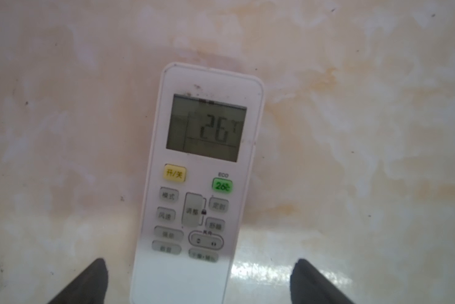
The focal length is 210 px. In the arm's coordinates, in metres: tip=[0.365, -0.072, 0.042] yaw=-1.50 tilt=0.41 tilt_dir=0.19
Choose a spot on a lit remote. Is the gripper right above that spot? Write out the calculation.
Lit remote: at (199, 192)
Going straight down, the gripper lands at: (198, 248)
Offset right in the image ≈ 0.001 m
Offset up in the image ≈ 0.029 m
Image right, in the arm's axes = (cos(yaw), sin(yaw)) = (cos(-1.50), sin(-1.50)) = (0.071, -0.997)
Image up, in the arm's axes = (-sin(yaw), cos(yaw)) = (0.997, 0.071)
Move = offset right · image right + offset up · image up = 0.001 · (0.071, -0.997) + 0.029 · (0.997, 0.071) = (0.029, 0.001) m
Target = tip + move = (0.365, -0.072) + (0.029, 0.001) = (0.394, -0.071) m
Length of the move = √(0.029² + 0.001²) = 0.029 m
Lined up (within 0.02 m)? 0.029 ≥ 0.02, so no
